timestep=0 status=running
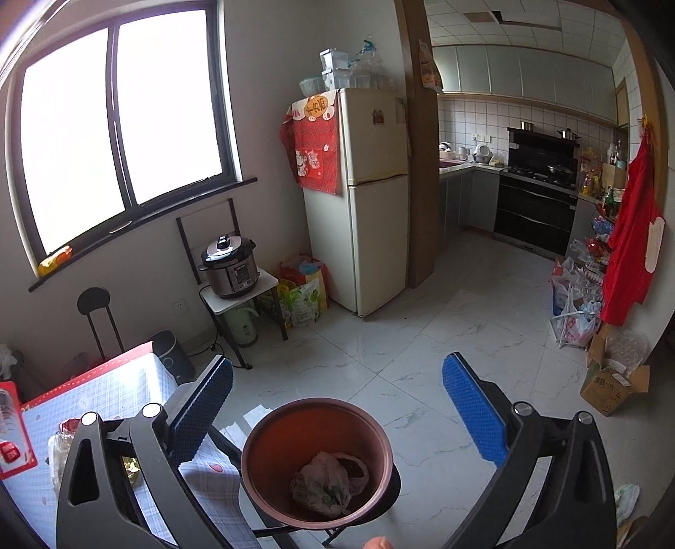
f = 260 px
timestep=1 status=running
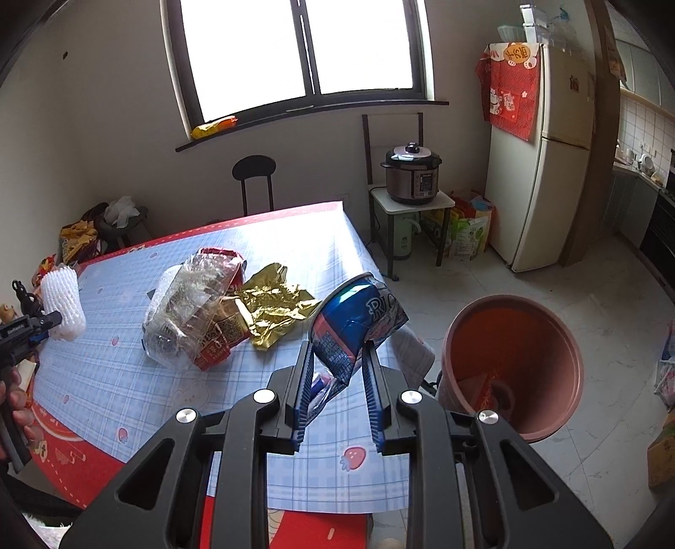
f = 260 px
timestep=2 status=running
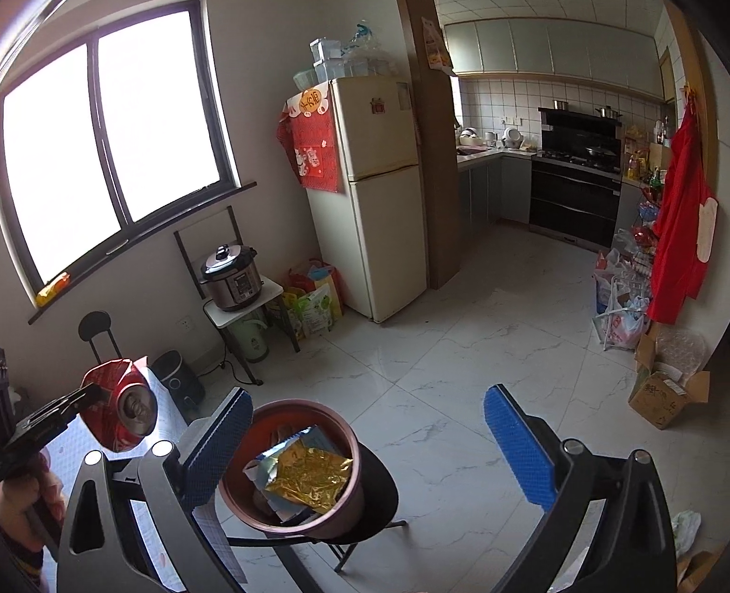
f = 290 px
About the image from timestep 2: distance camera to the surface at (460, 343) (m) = 1.49
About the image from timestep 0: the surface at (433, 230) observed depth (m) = 1.82
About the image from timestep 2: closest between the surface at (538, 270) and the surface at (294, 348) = surface at (294, 348)
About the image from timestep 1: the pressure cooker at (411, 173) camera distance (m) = 1.08
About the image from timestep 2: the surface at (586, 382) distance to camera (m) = 1.08
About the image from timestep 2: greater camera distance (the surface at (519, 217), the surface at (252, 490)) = surface at (519, 217)
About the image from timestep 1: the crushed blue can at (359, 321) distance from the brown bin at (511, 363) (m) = 0.49
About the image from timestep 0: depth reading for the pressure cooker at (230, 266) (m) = 1.15
